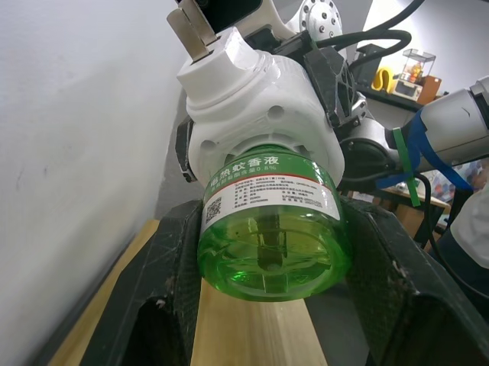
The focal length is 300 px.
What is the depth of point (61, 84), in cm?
28.1
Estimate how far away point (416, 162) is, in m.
0.272
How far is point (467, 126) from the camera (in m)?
0.244
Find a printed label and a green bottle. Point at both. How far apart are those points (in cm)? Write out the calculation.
Printed label: at (265, 190), depth ~ 8.1 cm
Green bottle: at (294, 247), depth ~ 8.2 cm
Difference in the image plane ~ 1.8 cm
Depth difference = 8.2 - 8.1 = 0.1 cm
Distance = sqrt(difference in the image plane**2 + depth difference**2) = sqrt(1.8**2 + 0.1**2) = 1.8 cm
